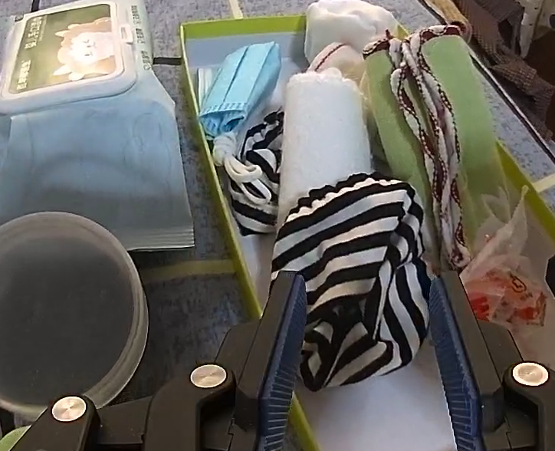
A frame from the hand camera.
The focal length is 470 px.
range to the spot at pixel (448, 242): 19.2 centimeters
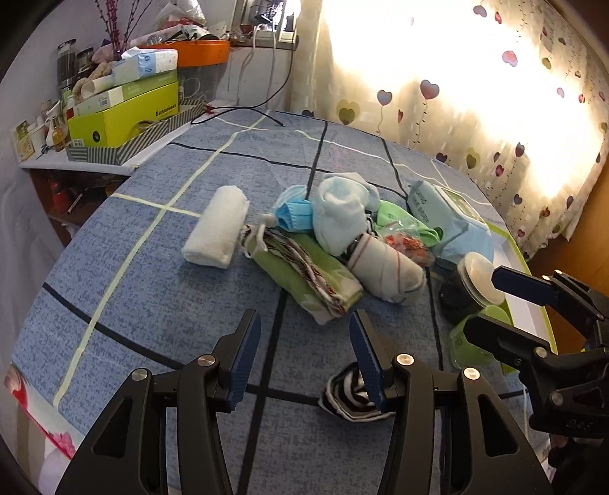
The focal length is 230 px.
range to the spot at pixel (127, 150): 29.8 centimeters
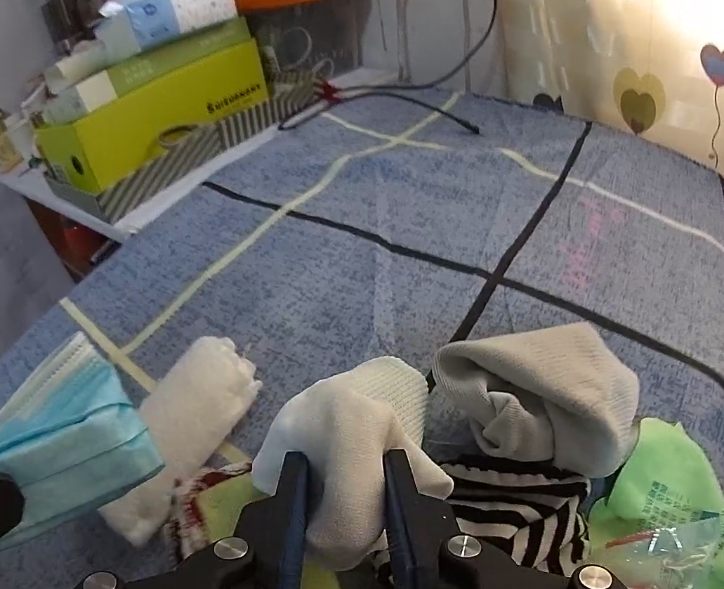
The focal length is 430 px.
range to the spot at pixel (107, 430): 11.2 centimeters
